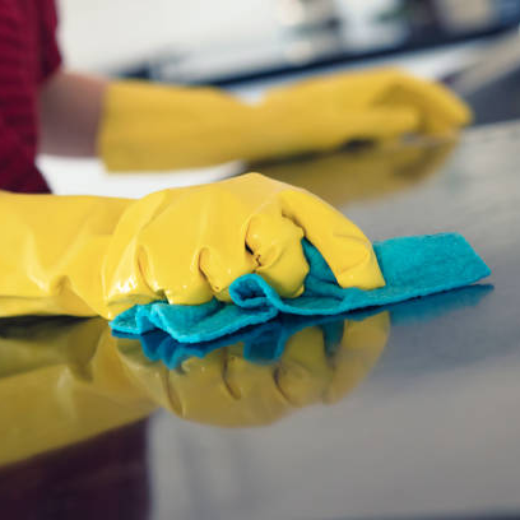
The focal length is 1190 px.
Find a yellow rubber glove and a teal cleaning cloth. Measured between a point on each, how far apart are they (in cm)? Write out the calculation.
Yellow rubber glove: at (114, 246), depth ≈ 59.9 cm
Teal cleaning cloth: at (319, 289), depth ≈ 57.3 cm
Gap across the image ≈ 10.3 cm
Depth gap = 59.9 − 57.3 = 2.6 cm
Distance = √(gap across the image² + depth gap²) = √(10.3² + 2.6²) = 10.6 cm
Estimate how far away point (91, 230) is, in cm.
62.9
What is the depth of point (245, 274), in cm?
55.2
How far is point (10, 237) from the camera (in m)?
0.641
